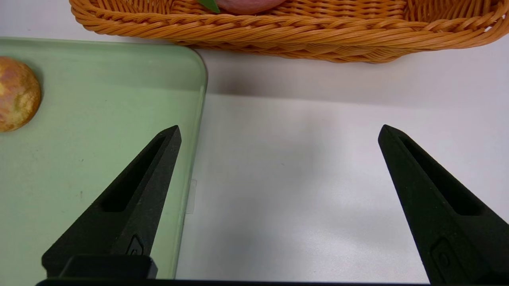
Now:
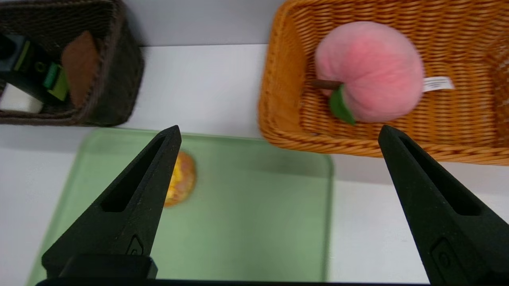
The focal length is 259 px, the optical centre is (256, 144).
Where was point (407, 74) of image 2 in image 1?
out of view
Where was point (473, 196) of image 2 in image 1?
on the gripper
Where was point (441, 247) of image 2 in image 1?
on the gripper
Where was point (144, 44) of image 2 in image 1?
out of view
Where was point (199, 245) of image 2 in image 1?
[41, 178]
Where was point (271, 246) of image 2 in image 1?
hidden
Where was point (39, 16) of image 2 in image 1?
out of view
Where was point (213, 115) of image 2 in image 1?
[69, 18]
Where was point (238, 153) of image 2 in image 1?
[96, 65]
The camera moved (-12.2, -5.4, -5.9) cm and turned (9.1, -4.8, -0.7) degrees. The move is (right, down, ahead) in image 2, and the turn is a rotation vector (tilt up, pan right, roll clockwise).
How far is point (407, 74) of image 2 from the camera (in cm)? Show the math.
Same point in image 1: out of view, so can't triangulate
Estimated depth ≈ 25.5 cm
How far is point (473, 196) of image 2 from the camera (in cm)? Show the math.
Same point in image 1: it moves with the camera, so can't triangulate
Estimated depth ≈ 7.7 cm
